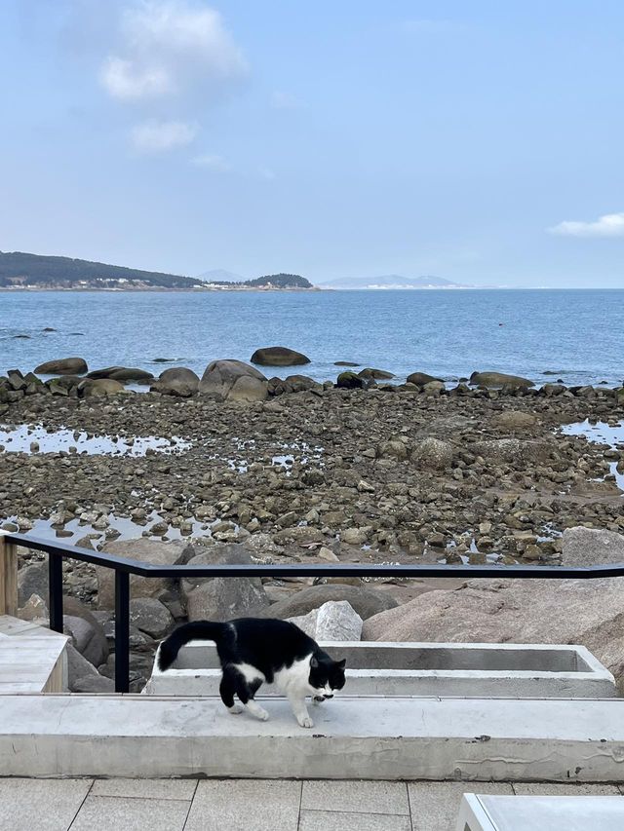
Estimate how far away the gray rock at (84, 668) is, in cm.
604.3
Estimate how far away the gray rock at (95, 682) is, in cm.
582.8
